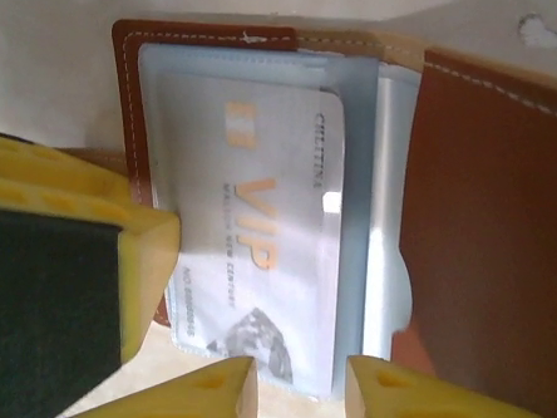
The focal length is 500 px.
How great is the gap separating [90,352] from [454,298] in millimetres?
80

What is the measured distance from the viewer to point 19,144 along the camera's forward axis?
14.7cm

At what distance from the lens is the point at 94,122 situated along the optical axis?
163 mm

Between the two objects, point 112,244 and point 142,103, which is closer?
point 112,244

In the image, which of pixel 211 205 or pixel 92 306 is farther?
pixel 211 205

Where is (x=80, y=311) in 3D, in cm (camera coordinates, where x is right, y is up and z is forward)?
(-4.1, -2.1, 10.6)

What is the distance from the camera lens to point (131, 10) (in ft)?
0.457

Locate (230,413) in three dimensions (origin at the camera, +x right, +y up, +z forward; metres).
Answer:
(-0.007, -0.028, 0.070)

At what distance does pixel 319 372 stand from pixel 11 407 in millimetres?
75

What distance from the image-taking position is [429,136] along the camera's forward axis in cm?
10.4

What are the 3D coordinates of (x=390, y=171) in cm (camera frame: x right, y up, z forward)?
(2.6, 0.9, 11.3)

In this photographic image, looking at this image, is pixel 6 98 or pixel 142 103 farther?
pixel 6 98

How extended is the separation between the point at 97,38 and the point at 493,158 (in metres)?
0.120

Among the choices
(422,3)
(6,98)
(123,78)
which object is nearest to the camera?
(422,3)

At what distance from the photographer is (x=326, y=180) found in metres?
0.116

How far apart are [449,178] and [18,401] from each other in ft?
0.325

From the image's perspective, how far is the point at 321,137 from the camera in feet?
0.370

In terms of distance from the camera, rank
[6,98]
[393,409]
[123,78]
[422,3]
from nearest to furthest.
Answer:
[393,409] < [422,3] < [123,78] < [6,98]

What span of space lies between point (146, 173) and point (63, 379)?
0.066 m

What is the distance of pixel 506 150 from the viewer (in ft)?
0.281

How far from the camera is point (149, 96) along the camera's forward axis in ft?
0.450

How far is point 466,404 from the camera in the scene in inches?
2.76

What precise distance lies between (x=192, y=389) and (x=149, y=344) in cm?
12.6
